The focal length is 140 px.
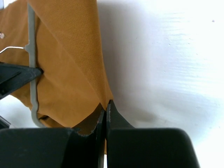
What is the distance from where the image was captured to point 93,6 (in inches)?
5.49

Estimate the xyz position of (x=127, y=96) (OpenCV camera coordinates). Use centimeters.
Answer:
(2.3, 1.7, 21.3)

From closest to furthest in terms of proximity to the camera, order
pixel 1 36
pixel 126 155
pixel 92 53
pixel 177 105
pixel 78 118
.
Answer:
1. pixel 126 155
2. pixel 92 53
3. pixel 177 105
4. pixel 78 118
5. pixel 1 36

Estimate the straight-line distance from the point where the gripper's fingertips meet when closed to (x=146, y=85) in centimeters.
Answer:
7.2

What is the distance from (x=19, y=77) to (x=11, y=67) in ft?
0.075

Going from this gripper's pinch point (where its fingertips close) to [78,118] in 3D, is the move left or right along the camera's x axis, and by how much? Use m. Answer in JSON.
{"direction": "left", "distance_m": 0.053}

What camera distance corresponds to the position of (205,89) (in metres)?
0.156

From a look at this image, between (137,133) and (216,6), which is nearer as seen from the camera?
(137,133)

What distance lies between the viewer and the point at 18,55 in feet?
1.026

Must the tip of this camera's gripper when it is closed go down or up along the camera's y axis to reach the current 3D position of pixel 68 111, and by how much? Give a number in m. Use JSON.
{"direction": "down", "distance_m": 0.029}

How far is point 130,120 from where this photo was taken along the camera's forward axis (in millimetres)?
215

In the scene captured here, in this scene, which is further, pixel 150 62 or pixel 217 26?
pixel 150 62

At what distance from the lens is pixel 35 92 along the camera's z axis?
29.2 centimetres

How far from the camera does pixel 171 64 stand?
0.569 feet

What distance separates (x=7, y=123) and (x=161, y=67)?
574 millimetres

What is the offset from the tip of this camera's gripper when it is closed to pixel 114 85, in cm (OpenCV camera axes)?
(0.9, -1.8, 7.4)

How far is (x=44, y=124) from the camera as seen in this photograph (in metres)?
0.297

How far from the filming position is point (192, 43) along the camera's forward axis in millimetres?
158

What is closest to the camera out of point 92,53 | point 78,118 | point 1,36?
point 92,53

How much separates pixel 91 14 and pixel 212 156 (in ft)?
0.686

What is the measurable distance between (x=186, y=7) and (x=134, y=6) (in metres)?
0.067

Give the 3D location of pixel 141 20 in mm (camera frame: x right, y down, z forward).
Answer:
(39, -88, 188)

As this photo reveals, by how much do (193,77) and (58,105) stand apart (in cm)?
22.9

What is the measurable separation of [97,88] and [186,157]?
106 mm

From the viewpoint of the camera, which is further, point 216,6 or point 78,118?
point 78,118

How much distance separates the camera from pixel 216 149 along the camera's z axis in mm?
157

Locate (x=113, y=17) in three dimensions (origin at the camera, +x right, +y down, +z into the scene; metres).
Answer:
(0.002, -0.104, 0.210)
